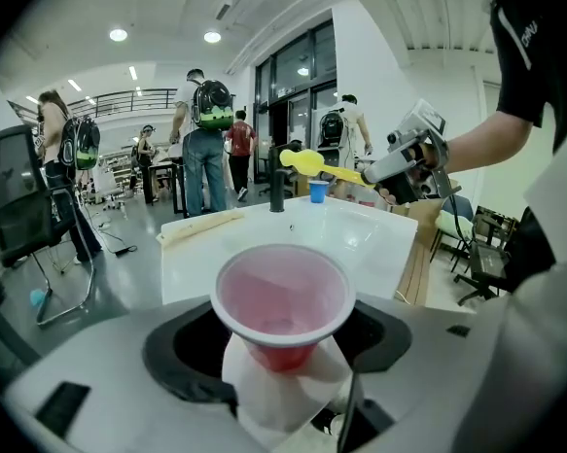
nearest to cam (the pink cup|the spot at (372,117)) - The pink cup.
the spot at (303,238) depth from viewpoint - 30.6 centimetres.
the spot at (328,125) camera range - 130.6 centimetres.
